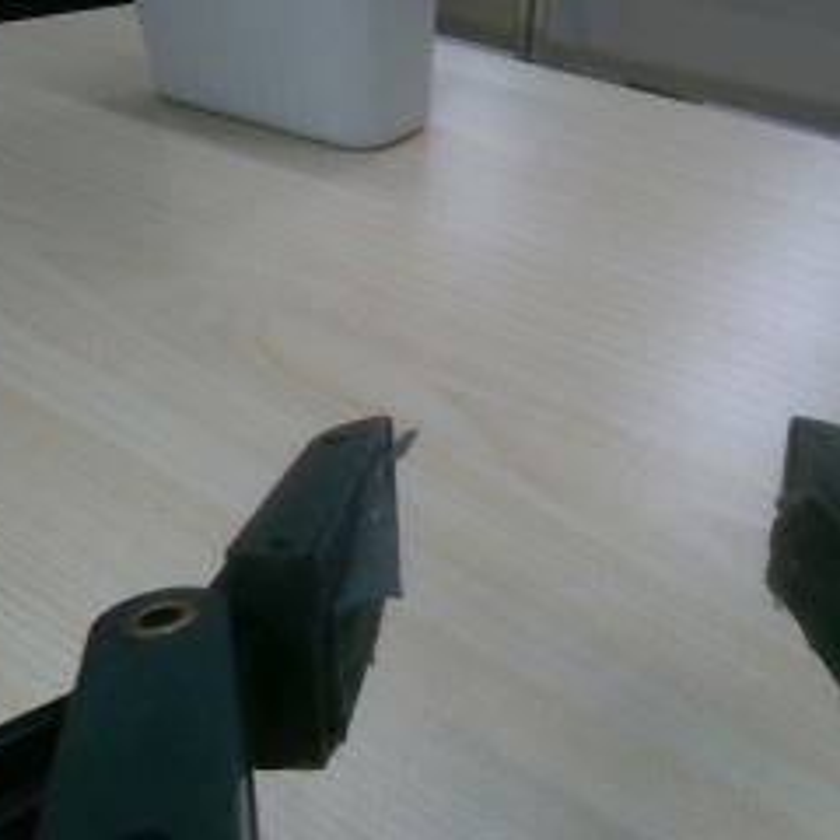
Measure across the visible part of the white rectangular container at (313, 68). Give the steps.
Real span: about 14.2 cm
Opposite edges: (155, 73), (432, 73)
Apparent span = 432 - 155 = 277 px
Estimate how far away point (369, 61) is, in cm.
33.9
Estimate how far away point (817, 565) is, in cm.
8.9
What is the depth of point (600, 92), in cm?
47.7
